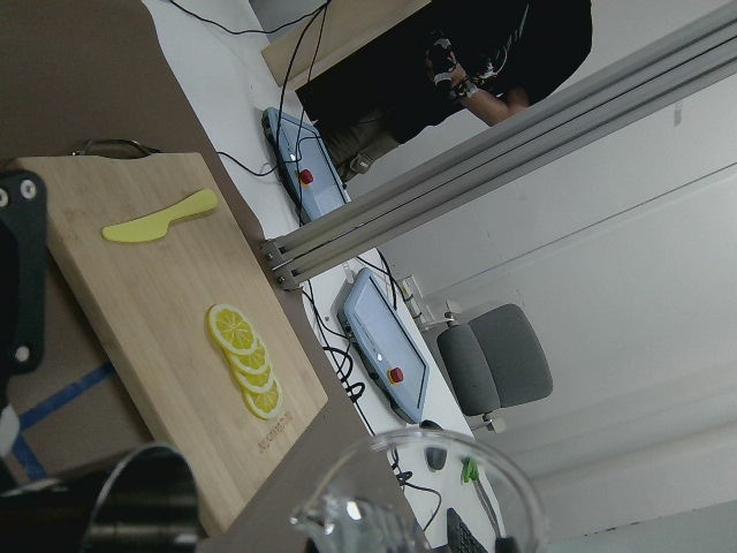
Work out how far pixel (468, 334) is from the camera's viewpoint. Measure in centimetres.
239.5 cm.
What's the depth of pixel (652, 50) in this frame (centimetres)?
50.8 cm.
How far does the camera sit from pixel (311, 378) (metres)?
0.623 m.
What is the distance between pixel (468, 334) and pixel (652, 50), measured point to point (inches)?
77.0 in.
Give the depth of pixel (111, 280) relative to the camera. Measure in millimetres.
426 mm.
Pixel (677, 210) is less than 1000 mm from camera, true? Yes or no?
No.
